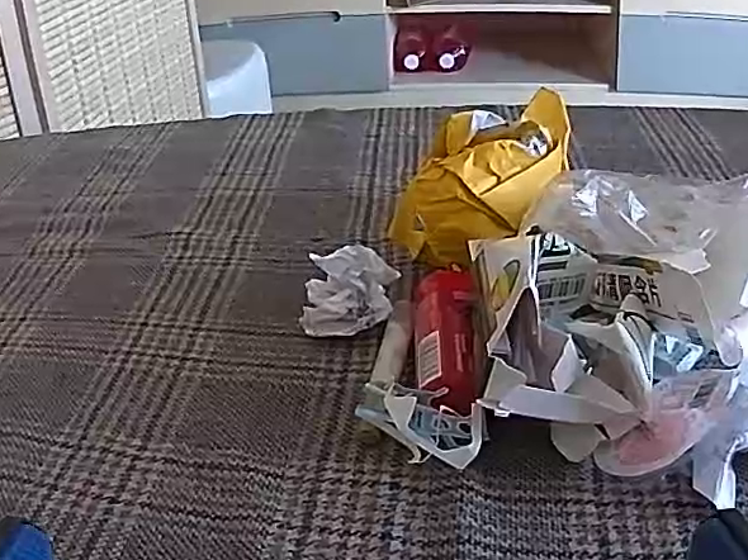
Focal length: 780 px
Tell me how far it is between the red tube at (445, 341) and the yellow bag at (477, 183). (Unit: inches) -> 3.7 inches
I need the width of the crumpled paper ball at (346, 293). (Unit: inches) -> 1.8 inches
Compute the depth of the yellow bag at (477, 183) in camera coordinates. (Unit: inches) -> 16.0 inches
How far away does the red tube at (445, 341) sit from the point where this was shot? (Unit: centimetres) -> 36.3 centimetres
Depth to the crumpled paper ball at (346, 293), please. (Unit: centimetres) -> 40.6 centimetres
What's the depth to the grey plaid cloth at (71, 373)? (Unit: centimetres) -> 40.4 centimetres
